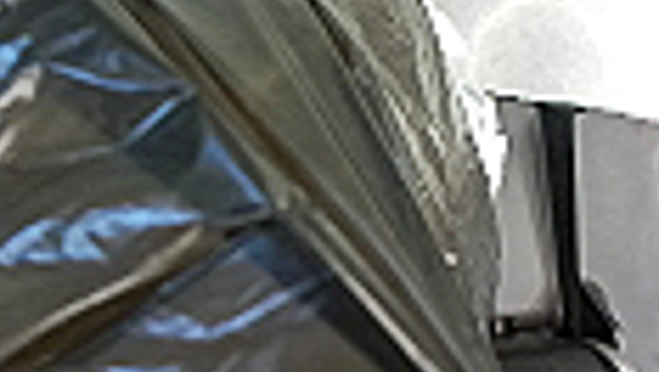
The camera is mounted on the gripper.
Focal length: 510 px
please estimate depth for point (582, 149)
=> 528 mm
From the camera's viewpoint, is point (650, 138) closer in than point (582, 59)? Answer yes or no.
=> Yes
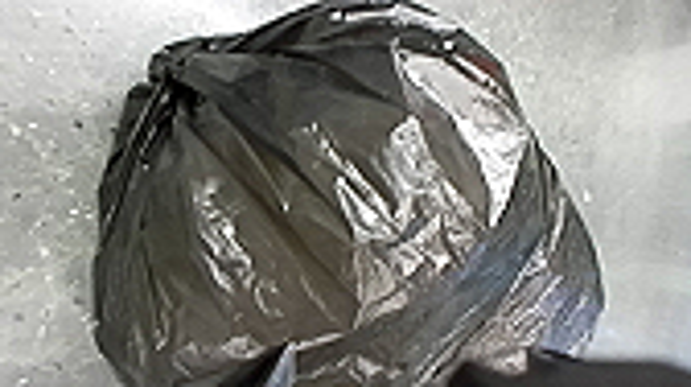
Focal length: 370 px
please estimate depth for point (30, 109)
=> 231 mm
From the camera's viewpoint, is point (154, 47) closer in than point (6, 125)? Answer yes or no.
=> No
